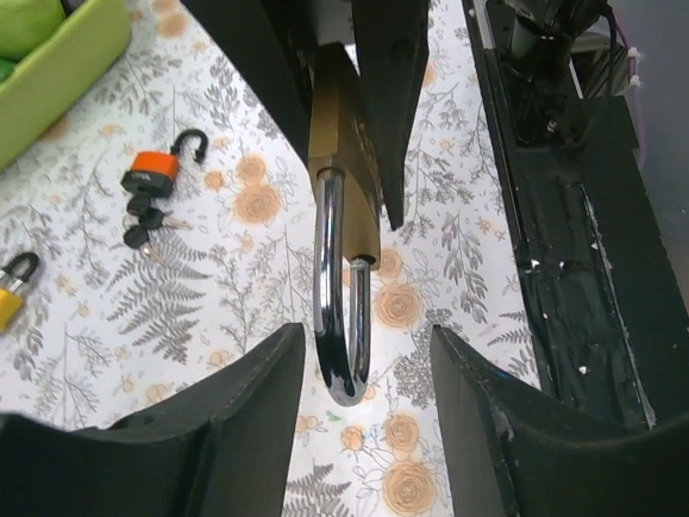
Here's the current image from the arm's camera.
> Distance the end effector must still advance to draw level with the brass padlock located at 345,179, in inches? Tell me briefly.
Estimated 1.1 in.
